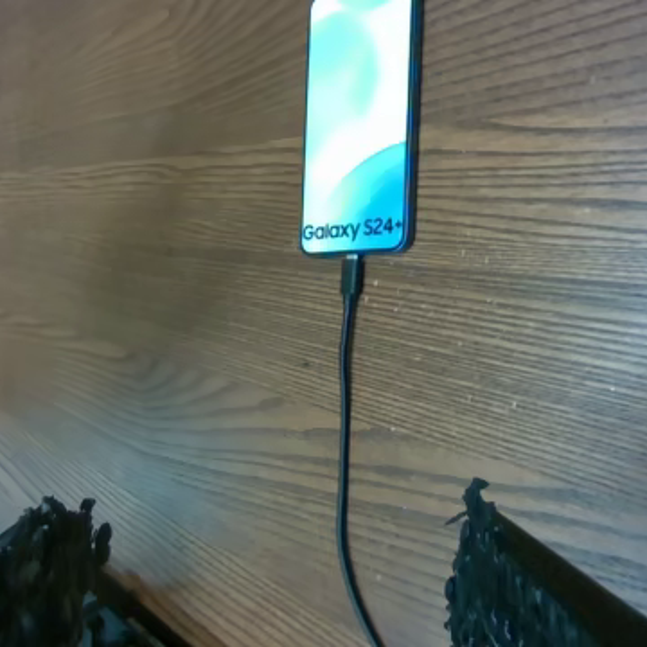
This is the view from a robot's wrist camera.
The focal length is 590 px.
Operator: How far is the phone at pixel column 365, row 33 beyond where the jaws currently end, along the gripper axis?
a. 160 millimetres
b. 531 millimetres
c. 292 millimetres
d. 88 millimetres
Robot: c. 292 millimetres
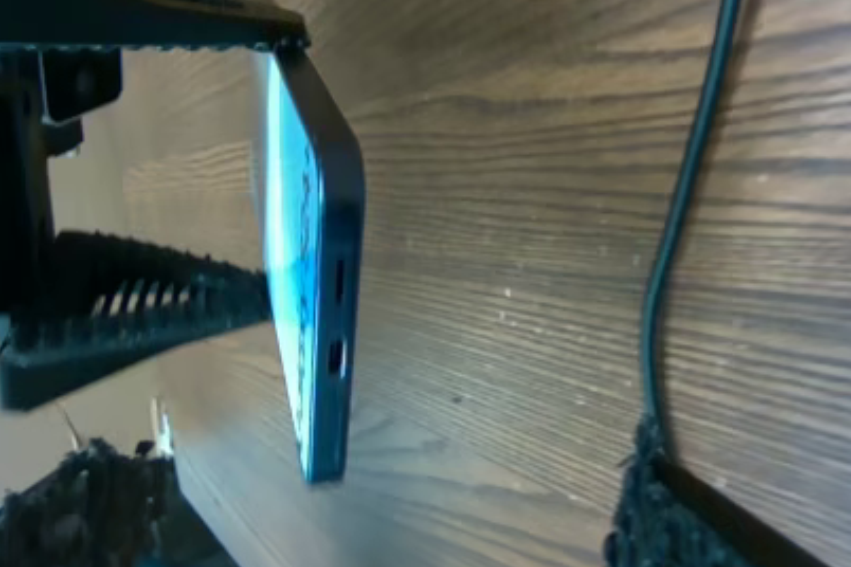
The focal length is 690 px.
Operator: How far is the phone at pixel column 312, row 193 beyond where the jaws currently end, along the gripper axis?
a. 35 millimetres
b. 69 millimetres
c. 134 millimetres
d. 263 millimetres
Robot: a. 35 millimetres
